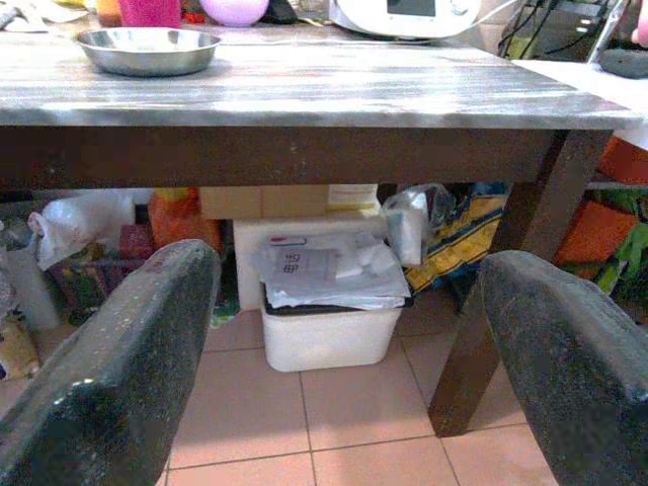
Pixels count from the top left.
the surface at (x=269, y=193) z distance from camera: 939 millimetres
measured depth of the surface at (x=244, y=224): 960 millimetres
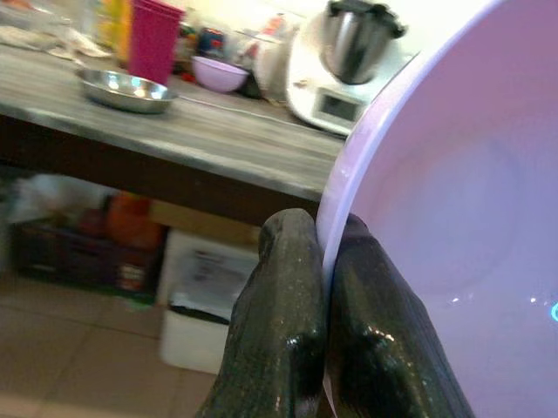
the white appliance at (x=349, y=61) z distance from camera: 828 millimetres
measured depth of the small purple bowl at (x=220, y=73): 879 millimetres
